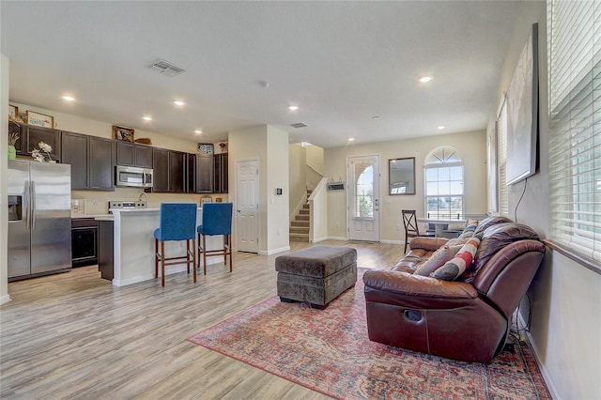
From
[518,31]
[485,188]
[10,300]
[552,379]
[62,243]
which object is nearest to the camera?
[552,379]

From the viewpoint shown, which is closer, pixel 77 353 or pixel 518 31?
pixel 77 353

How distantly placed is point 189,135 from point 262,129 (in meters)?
2.05

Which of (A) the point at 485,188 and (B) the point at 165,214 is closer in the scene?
(B) the point at 165,214

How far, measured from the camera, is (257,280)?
3.98m

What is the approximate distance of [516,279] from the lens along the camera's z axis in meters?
1.69

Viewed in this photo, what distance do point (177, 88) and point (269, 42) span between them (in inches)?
72.1

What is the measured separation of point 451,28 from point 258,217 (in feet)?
14.7

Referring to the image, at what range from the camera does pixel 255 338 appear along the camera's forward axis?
2.28m

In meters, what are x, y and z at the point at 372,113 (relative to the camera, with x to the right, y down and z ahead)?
(1.28, -1.55, 5.11)

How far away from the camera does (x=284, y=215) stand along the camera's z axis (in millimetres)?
6367

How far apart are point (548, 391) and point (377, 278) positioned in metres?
1.08

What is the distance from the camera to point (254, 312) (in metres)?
2.82

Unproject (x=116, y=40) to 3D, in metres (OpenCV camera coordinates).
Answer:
(-1.79, -1.55, 2.79)

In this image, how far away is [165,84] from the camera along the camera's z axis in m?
3.86

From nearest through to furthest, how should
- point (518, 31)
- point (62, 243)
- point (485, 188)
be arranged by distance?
point (518, 31) < point (62, 243) < point (485, 188)

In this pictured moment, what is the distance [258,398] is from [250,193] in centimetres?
477

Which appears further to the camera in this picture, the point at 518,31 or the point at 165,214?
the point at 165,214

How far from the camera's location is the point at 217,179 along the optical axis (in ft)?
23.5

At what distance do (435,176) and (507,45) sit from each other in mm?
4339

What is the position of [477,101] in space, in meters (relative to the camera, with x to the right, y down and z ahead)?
(2.83, -1.57, 4.57)

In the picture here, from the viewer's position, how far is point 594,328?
1129 mm

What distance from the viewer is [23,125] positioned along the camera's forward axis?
14.6ft
